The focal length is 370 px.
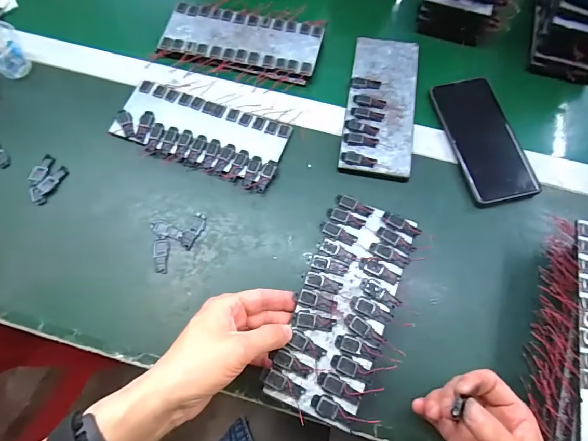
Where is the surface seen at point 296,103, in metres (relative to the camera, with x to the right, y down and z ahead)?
(0.003, -0.145, 0.468)

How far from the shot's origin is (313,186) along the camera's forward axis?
42.0 centimetres

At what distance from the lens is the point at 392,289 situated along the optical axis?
0.34 m

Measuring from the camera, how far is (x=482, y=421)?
267 millimetres

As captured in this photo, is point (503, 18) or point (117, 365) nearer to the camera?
point (117, 365)

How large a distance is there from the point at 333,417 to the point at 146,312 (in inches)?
8.11

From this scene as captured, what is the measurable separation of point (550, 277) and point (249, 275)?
0.29 meters

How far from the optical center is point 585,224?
0.34m

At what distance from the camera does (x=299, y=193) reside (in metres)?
0.42

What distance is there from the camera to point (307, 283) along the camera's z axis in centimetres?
34.8

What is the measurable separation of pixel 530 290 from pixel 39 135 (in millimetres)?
566

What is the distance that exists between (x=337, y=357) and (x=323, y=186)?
0.18 metres

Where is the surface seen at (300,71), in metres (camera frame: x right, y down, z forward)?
(0.008, -0.184, 0.465)

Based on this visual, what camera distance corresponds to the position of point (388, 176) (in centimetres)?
41.7

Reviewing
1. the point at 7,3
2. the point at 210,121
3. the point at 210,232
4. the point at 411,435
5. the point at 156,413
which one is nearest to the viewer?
the point at 156,413

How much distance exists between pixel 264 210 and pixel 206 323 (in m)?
0.15

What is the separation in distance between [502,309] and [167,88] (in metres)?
0.45

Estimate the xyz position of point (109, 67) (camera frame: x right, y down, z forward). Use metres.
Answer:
(-0.235, -0.196, 0.491)

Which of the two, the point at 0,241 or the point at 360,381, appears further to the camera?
the point at 0,241

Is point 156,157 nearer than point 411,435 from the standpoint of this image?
No

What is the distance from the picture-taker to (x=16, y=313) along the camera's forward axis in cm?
37.8

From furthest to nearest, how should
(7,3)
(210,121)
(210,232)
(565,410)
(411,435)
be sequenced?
(7,3) > (210,121) > (210,232) > (411,435) > (565,410)

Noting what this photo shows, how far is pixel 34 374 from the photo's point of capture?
103.2 cm
